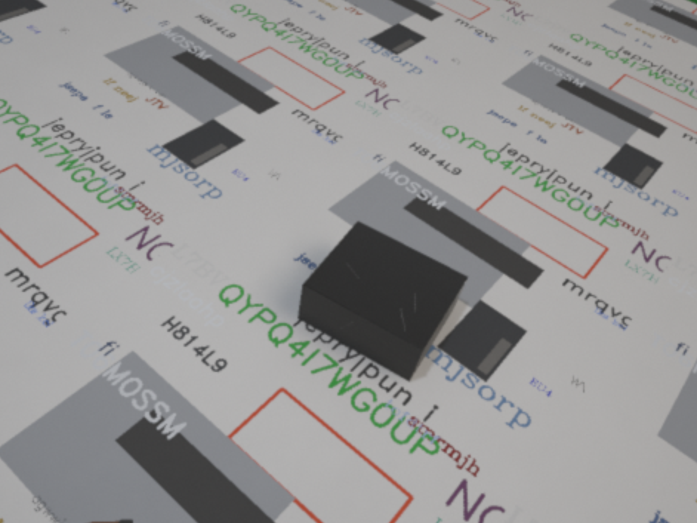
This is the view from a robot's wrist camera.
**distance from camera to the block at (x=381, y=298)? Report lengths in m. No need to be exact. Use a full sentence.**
The camera is separated from the block at (x=381, y=298) by 0.24 m.

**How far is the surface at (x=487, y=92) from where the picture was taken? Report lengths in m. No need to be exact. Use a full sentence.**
The surface at (x=487, y=92) is at a depth of 0.39 m.

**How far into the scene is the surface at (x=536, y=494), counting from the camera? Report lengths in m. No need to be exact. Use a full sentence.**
The surface at (x=536, y=494) is at a depth of 0.22 m.

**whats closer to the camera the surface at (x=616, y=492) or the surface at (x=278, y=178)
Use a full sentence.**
Of the surface at (x=616, y=492) and the surface at (x=278, y=178), the lower depth value goes to the surface at (x=616, y=492).

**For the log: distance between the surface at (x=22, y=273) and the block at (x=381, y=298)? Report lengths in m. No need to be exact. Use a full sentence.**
The distance from the surface at (x=22, y=273) to the block at (x=381, y=298) is 0.15 m.

